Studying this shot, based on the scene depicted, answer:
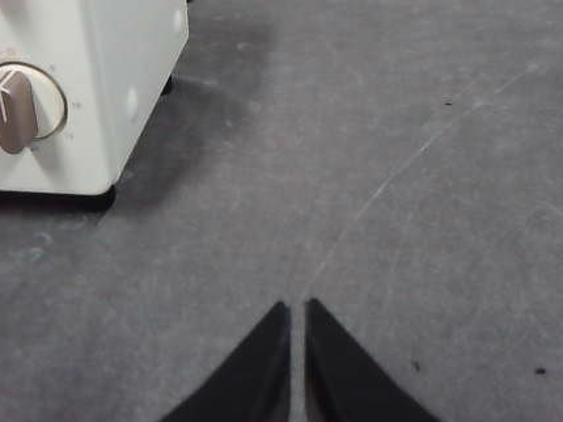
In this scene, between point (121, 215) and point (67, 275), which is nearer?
point (67, 275)

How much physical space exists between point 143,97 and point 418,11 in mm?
394

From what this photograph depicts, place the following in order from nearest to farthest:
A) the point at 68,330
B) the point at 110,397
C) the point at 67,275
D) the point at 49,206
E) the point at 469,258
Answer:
the point at 110,397 → the point at 68,330 → the point at 67,275 → the point at 469,258 → the point at 49,206

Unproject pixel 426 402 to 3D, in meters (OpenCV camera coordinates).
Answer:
(0.058, 0.077, 0.243)

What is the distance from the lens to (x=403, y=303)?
0.933 feet

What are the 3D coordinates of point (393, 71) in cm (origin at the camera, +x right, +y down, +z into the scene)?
(9.6, -11.9, 49.6)

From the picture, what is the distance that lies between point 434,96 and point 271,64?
0.456 ft

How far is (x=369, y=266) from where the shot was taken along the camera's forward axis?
11.96 inches

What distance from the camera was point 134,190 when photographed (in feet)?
1.141

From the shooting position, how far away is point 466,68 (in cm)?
50.6

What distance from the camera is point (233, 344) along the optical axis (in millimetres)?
263

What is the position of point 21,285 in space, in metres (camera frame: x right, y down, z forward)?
(-0.123, 0.035, 0.286)

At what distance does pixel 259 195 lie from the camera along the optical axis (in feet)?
1.145

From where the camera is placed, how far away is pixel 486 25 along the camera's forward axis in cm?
59.4

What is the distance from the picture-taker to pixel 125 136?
308 millimetres

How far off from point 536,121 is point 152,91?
0.280 metres

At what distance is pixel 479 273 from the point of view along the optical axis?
0.994 ft

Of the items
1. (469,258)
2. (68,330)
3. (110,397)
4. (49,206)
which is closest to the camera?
(110,397)

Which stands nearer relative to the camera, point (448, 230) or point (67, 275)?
point (67, 275)

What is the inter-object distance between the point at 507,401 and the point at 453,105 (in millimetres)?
263

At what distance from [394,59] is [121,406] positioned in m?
0.386

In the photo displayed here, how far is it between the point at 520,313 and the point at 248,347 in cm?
22.0

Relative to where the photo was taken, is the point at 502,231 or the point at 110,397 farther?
the point at 502,231
